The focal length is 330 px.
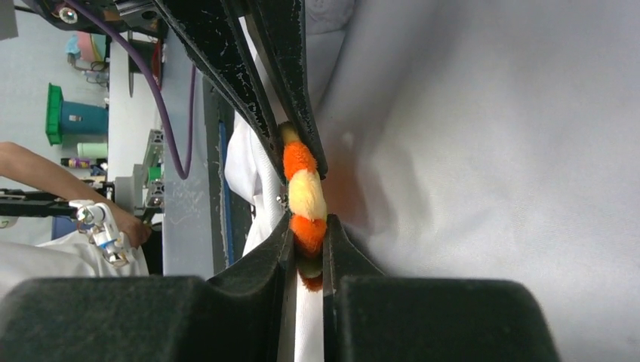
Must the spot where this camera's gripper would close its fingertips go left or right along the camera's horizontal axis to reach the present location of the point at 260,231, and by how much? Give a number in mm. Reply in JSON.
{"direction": "left", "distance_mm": 36}

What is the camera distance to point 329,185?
169 millimetres

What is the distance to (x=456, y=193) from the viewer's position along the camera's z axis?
108 millimetres

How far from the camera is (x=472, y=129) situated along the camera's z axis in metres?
0.104

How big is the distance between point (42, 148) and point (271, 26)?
9.417ft

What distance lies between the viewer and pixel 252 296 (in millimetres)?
40

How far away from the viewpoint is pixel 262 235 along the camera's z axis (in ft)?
0.669

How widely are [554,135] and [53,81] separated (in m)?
3.139

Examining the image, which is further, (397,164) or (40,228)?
(40,228)

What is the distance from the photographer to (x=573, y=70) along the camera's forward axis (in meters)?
0.081

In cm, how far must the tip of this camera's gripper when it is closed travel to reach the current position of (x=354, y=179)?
2.7

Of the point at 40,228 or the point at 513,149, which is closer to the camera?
the point at 513,149

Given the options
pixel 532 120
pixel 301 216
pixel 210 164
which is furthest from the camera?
pixel 210 164

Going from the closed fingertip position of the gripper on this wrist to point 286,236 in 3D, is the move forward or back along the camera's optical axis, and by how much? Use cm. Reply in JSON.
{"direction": "back", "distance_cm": 3.9}

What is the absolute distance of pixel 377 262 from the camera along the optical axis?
13.7cm

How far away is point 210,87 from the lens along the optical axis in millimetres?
385

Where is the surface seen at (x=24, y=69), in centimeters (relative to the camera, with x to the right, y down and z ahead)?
(-212.6, -77.4, 228.6)

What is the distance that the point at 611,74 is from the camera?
0.075 m

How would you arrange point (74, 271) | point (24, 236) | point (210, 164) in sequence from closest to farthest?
1. point (210, 164)
2. point (74, 271)
3. point (24, 236)

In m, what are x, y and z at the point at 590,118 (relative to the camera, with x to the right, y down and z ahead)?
(0.064, -0.015, 0.078)

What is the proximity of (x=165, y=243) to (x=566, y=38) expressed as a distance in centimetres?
72.5

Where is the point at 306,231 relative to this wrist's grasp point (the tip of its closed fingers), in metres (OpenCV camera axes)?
(-0.001, 0.000, -0.034)

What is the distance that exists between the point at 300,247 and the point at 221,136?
0.867 feet

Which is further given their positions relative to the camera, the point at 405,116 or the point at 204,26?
the point at 405,116

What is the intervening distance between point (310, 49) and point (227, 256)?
0.705ft

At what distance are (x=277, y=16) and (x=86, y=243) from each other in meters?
1.068

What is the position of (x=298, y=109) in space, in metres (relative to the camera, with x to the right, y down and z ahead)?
(-0.010, -0.025, 0.118)
